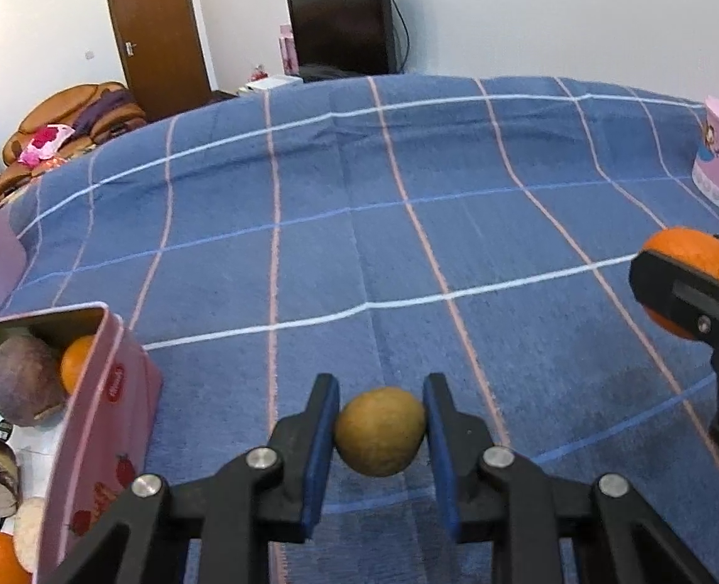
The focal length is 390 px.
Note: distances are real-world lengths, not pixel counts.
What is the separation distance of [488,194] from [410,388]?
16.4 cm

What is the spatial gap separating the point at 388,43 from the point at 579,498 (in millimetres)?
1574

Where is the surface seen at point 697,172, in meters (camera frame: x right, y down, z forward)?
(0.320, -0.114, 0.245)

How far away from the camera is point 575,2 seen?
0.726 meters

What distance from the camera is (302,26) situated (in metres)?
1.591

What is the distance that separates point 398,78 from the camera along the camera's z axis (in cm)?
28.9

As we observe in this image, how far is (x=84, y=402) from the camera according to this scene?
0.112m

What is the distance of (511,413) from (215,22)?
409.1cm

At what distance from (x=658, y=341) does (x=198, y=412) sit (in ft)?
0.731

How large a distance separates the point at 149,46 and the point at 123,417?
14.130 ft

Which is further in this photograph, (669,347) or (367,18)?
(367,18)

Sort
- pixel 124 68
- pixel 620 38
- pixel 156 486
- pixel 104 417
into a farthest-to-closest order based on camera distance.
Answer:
pixel 124 68 > pixel 620 38 > pixel 104 417 > pixel 156 486

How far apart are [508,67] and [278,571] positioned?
54.34 inches

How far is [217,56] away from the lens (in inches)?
127.31

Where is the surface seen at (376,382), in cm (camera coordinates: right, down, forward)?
(0.7, 3.8, 15.8)

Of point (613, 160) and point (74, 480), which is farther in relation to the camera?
point (613, 160)

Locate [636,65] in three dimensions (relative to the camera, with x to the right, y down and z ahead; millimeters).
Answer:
(734, -610, 692)

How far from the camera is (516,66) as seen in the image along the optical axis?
1.030 metres

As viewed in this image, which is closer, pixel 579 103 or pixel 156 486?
pixel 156 486

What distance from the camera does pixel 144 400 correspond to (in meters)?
0.150

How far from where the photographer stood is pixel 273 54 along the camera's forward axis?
90.54 inches

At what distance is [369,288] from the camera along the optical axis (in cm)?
19.9

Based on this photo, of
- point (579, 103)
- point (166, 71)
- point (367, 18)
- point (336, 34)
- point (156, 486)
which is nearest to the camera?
point (156, 486)
